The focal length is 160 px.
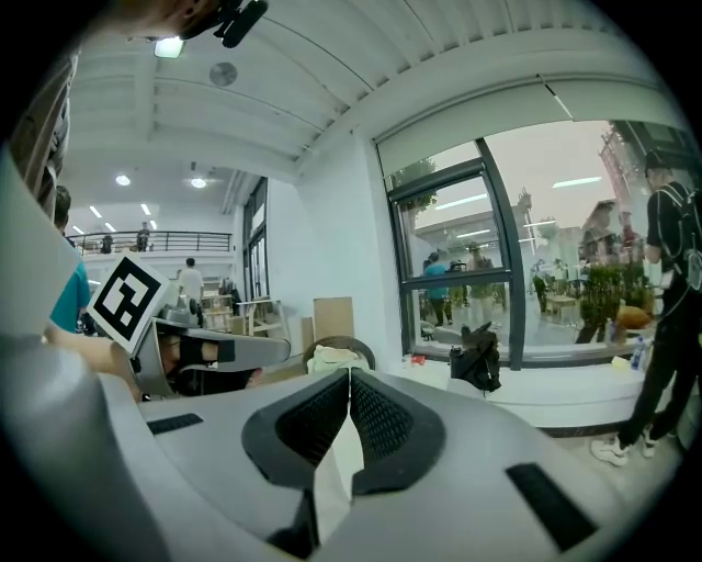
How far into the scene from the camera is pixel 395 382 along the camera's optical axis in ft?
0.29

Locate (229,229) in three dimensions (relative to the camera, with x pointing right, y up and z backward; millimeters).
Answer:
(-4777, 2195, -5470)

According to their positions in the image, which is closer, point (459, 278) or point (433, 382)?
point (433, 382)

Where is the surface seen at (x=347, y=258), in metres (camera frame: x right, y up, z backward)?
(-0.040, 0.253, -1.519)

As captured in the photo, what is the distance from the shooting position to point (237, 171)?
12.456 ft

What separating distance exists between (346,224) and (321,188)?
66.4cm

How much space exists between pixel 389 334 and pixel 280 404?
4.333ft

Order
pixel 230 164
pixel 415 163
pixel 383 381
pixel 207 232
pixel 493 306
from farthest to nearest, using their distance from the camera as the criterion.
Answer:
pixel 207 232 → pixel 230 164 → pixel 415 163 → pixel 493 306 → pixel 383 381

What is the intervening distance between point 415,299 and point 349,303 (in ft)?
2.05

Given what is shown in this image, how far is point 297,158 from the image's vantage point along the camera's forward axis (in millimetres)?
1916

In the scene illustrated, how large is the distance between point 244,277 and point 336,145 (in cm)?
543.1

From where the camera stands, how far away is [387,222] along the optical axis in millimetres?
1420

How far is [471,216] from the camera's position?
1057 millimetres

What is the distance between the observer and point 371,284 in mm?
1342

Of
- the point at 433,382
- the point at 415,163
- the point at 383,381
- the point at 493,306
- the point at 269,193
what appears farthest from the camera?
the point at 269,193

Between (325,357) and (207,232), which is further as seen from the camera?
(207,232)

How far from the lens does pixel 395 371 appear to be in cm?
121.9

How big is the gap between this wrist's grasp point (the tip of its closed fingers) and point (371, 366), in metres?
1.23

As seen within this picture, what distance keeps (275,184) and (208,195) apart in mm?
4321

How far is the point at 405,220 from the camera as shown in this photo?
144.0 cm

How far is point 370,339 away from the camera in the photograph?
54.26 inches

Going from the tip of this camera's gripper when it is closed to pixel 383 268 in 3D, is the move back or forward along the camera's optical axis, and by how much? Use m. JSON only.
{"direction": "forward", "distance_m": 1.184}

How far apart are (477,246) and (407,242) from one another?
59.7 cm

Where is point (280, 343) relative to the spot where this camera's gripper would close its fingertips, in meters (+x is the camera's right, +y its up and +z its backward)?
(-0.066, -0.005, -0.050)

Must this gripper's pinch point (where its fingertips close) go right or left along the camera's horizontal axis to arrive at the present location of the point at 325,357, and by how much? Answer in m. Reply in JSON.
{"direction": "left", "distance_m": 0.182}

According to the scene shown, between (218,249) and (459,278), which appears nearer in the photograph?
(459,278)

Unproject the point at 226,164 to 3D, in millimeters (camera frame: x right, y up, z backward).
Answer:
(-1461, 1425, -1399)
